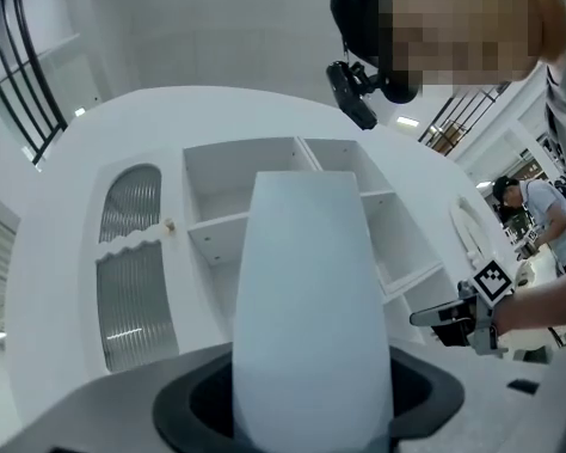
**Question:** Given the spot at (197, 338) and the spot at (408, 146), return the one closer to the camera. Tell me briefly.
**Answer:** The spot at (197, 338) is nearer.

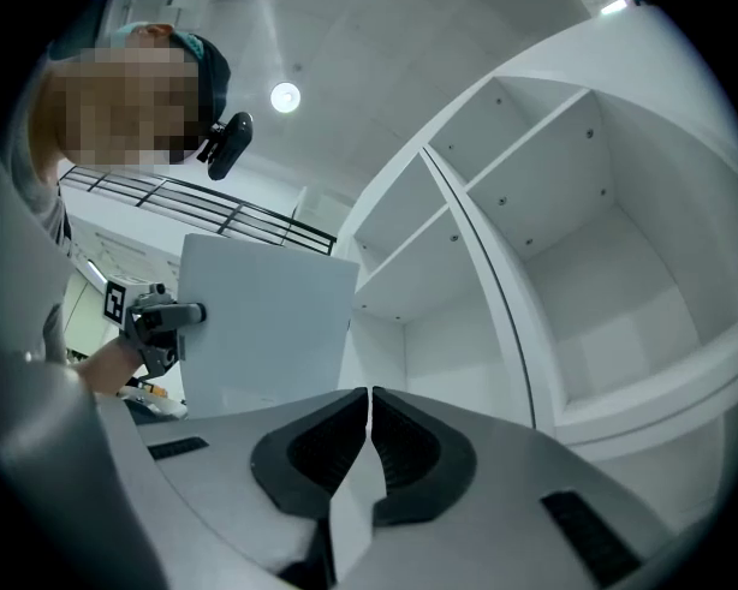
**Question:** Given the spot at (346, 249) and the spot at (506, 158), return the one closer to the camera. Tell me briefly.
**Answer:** The spot at (506, 158) is nearer.

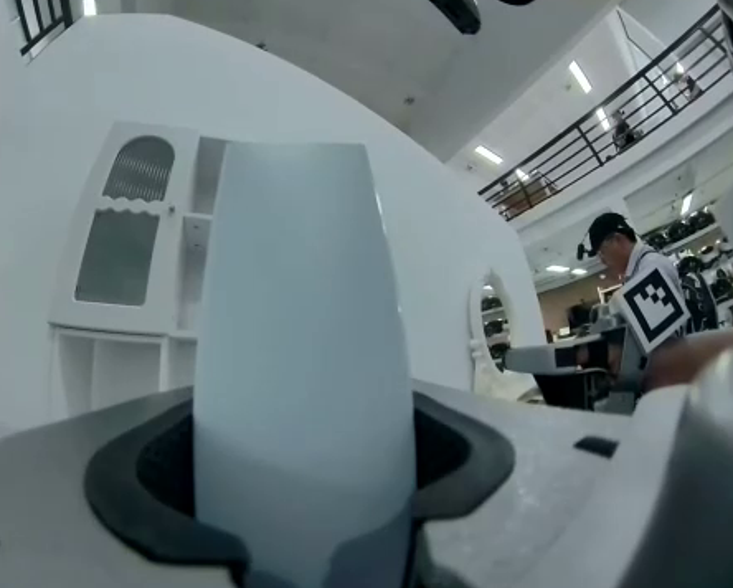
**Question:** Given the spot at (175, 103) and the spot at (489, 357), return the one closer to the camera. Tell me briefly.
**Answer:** The spot at (175, 103) is nearer.

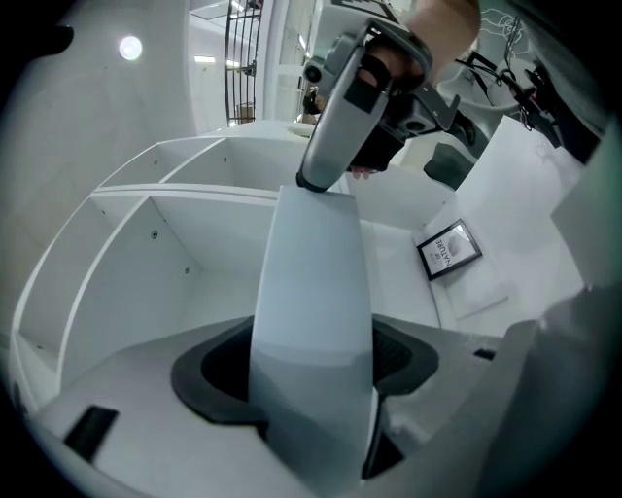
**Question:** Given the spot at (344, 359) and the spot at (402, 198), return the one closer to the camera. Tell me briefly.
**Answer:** The spot at (344, 359) is nearer.

